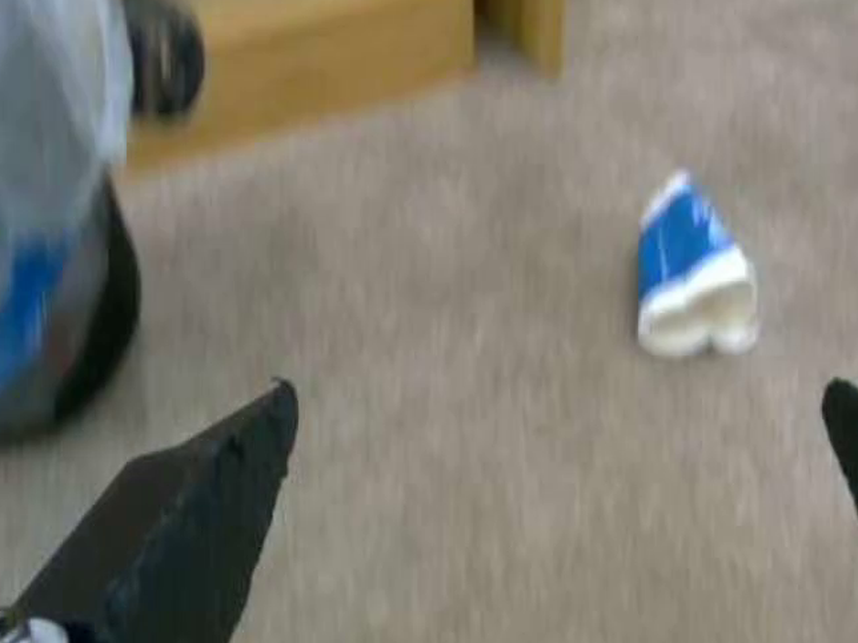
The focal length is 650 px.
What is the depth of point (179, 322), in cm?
58.9
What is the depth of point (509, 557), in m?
0.46
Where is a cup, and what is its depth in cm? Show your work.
Pixel: (689, 269)
Edges: (637, 264), (753, 264)
Size in pixels = 753 - 637 = 116 px
Actual size ≈ 9.9 cm
Depth = focal length * actual size / size in pixels = 650 * 9.9 / 116 = 55.5 cm
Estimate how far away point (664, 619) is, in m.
0.43
